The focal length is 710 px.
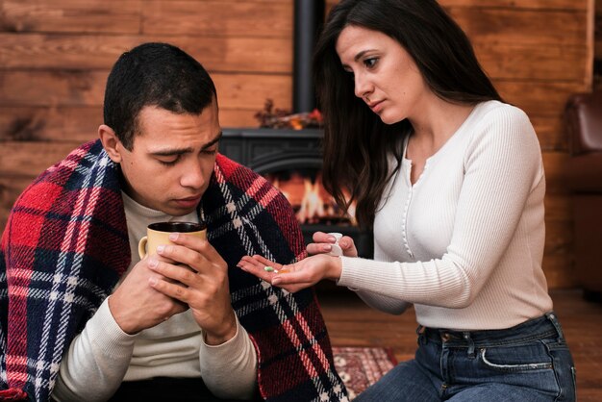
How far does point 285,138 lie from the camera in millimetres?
3178

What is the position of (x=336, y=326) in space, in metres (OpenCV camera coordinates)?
(0.15, 0.52, 2.95)

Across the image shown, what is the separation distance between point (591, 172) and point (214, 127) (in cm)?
239

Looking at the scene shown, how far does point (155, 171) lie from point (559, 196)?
295 cm

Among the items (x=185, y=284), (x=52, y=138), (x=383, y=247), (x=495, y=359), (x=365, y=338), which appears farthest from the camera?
(x=52, y=138)

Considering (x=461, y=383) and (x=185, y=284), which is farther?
(x=461, y=383)

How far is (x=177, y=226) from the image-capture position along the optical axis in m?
1.09

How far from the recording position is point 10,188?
11.5 feet

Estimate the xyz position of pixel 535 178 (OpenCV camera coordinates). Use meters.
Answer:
(0.45, -0.04, 1.37)

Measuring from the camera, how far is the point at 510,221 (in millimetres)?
1281

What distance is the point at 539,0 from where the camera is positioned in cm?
360

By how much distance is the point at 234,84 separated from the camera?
3.54m

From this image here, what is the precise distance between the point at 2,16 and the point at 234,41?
1120mm

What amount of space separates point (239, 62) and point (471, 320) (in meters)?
2.45

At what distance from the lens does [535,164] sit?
1.35 meters

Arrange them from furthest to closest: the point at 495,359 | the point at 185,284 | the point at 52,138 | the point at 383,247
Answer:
the point at 52,138 > the point at 383,247 > the point at 495,359 > the point at 185,284

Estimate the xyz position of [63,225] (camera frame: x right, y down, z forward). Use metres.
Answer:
(-0.41, 0.04, 1.23)

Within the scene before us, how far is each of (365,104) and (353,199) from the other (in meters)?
0.22

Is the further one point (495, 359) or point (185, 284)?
point (495, 359)

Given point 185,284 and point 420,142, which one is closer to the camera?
point 185,284

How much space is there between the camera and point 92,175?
1267 mm

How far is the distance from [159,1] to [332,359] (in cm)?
256

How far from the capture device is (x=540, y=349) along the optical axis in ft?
4.37
